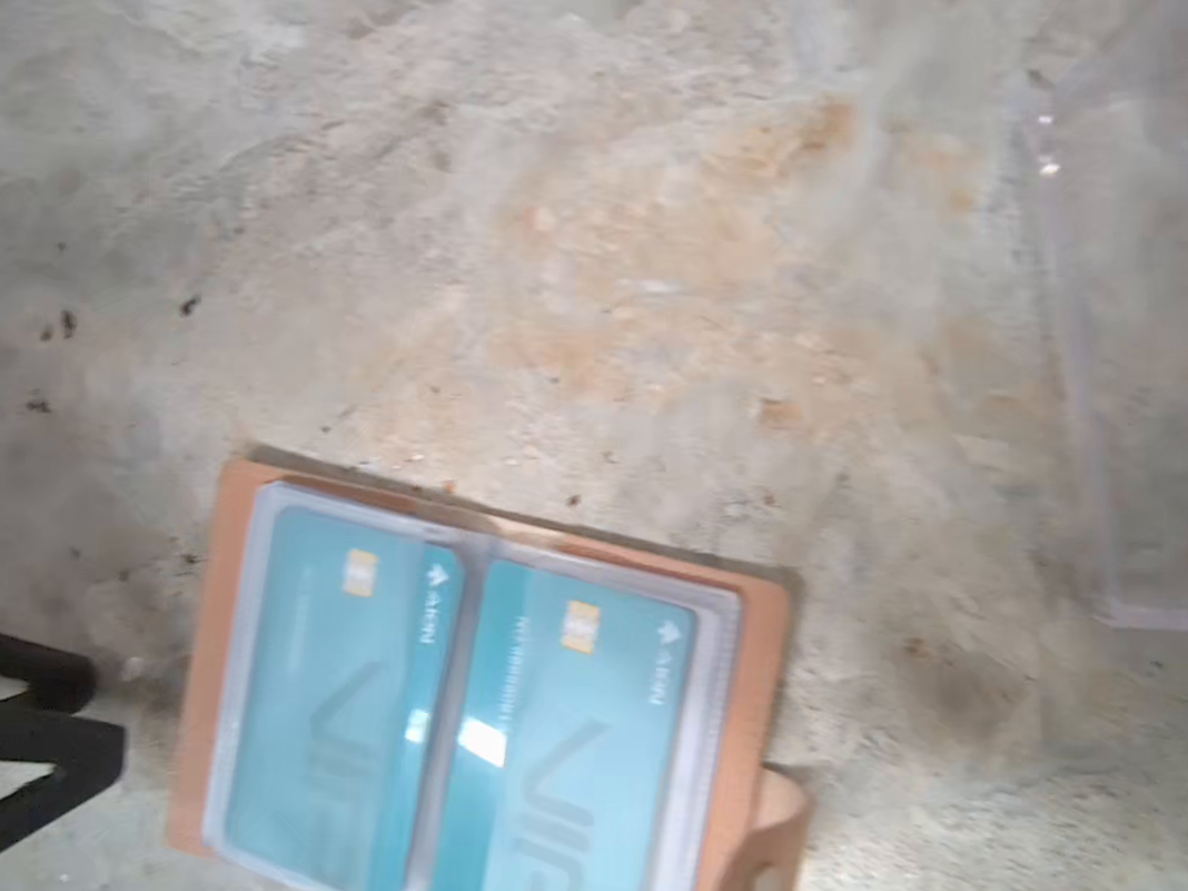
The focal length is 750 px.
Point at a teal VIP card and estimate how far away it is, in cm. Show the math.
Position in the image: (578, 651)
Opposite edges: (455, 755), (663, 794)
Size in pixels = √((663 - 455)² + (794 - 755)²) = 212 px
True size ≈ 5.4 cm
Depth = focal length × true size / size in pixels = 750 × 5.4 / 212 = 19.1 cm
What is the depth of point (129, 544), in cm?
22.9
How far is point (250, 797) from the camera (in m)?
0.202
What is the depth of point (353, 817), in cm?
19.5
